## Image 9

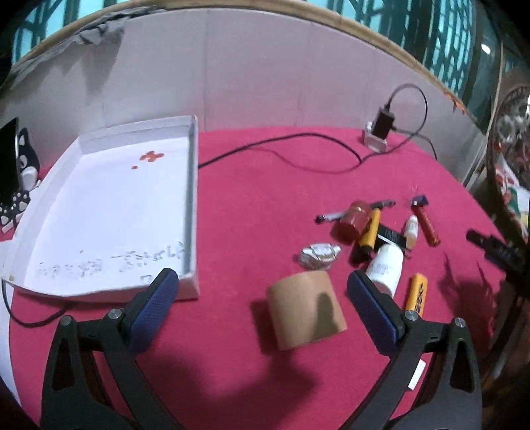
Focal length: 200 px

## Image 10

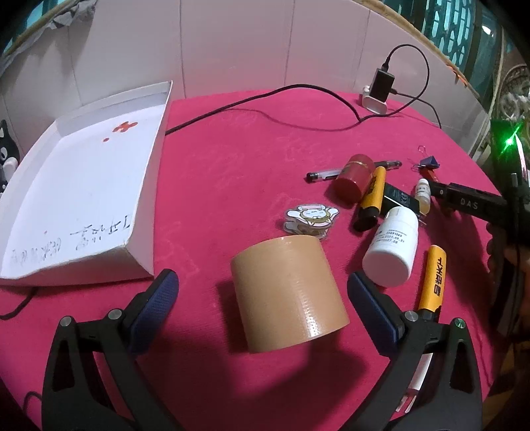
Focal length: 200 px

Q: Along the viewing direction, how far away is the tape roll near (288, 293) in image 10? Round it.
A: 3 inches
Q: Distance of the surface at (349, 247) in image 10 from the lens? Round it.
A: 6 inches
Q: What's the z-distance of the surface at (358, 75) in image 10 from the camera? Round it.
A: 15 inches
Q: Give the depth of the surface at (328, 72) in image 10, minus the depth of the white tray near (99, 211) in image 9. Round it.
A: 6 inches
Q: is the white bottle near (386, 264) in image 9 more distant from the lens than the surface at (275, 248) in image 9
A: no
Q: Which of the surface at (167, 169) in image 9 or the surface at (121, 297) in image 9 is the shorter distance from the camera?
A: the surface at (121, 297) in image 9
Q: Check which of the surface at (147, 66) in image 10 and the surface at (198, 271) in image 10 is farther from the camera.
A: the surface at (147, 66) in image 10
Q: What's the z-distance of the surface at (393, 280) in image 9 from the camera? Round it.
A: 6 inches
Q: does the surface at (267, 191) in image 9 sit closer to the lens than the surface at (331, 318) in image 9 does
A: no
